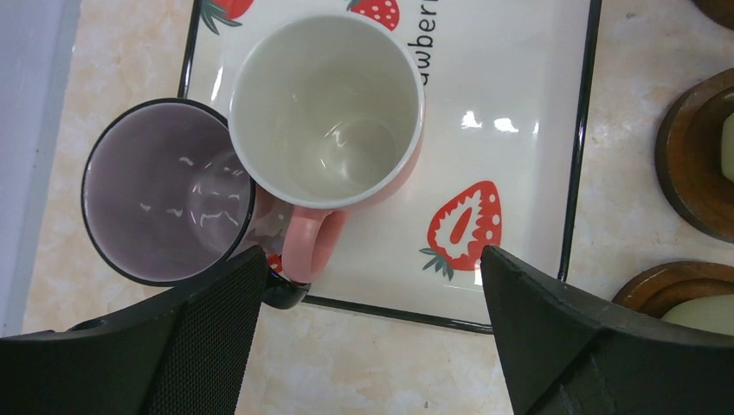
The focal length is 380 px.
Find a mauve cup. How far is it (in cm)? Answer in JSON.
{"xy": [171, 194], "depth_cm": 22.7}
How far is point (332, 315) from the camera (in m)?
0.25
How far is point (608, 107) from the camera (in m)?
0.24
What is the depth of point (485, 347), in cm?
24.0
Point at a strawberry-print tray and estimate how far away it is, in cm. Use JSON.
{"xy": [503, 52], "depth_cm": 24.6}
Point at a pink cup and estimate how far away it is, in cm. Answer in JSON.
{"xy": [327, 103], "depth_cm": 22.3}
